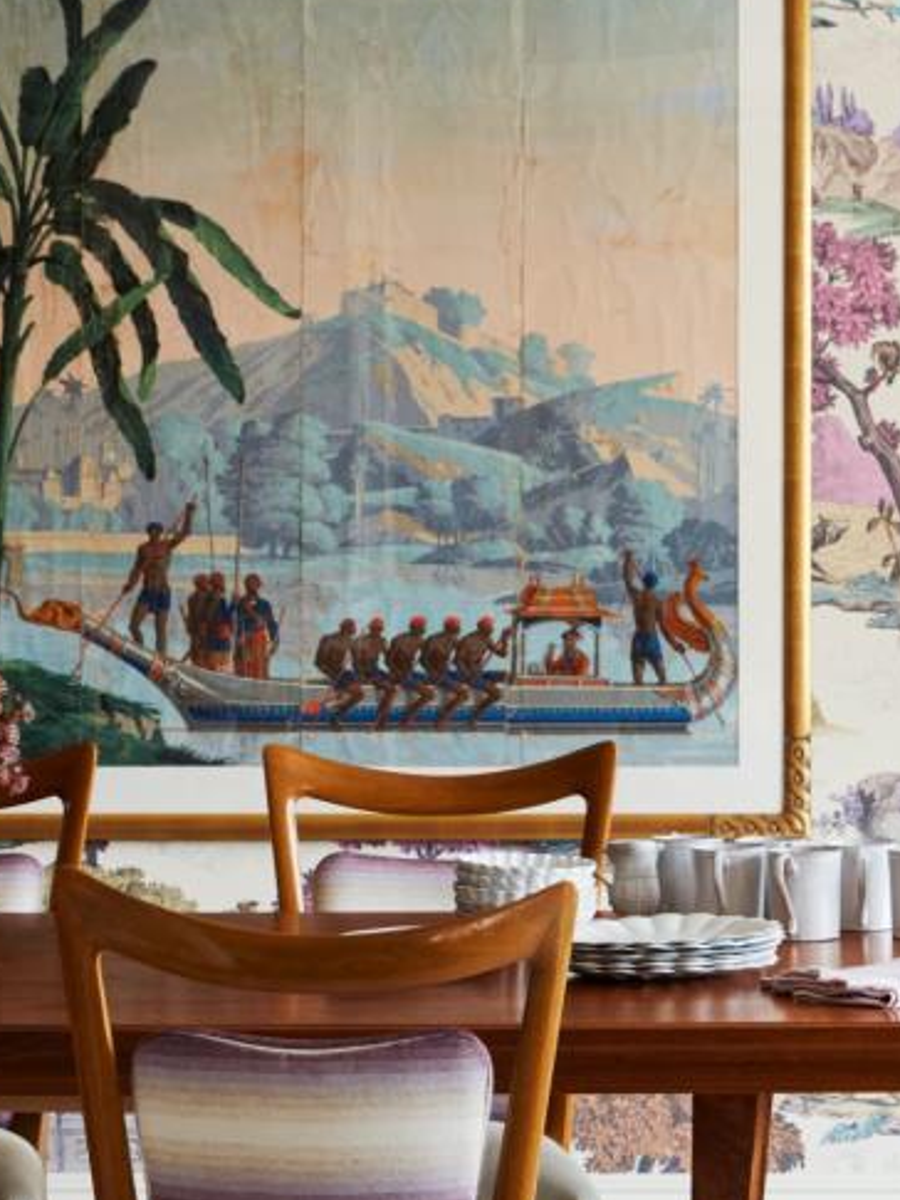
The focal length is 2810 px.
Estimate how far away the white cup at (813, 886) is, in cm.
320.3
